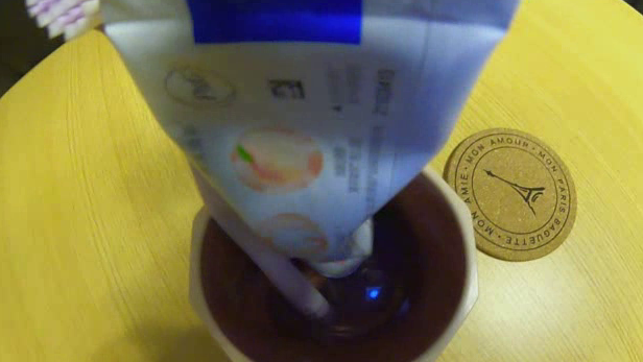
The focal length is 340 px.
Where along the depth axis is the surface at x=94, y=274, counting from the camera?
Answer:
about 18.0 cm
Where along the depth axis is the surface at x=162, y=179, counting from the camera?
Answer:
about 20.4 cm
Where along the depth axis is the surface at x=232, y=269, counting from the camera?
Answer:
about 9.2 cm
Where along the depth axis is the surface at x=486, y=236, counting from the camera?
Answer:
about 17.4 cm
Where along the depth axis is the surface at x=81, y=159, counting from the camera?
Answer:
about 21.9 cm
Where along the depth axis is the surface at x=93, y=137, counting from the camera?
Answer:
about 22.7 cm
How far does the camera sit from the surface at x=296, y=200?
Answer:
about 6.3 cm
In the actual world, the surface at x=296, y=200 is how far from the surface at x=94, y=274?
Answer:
about 20.1 cm
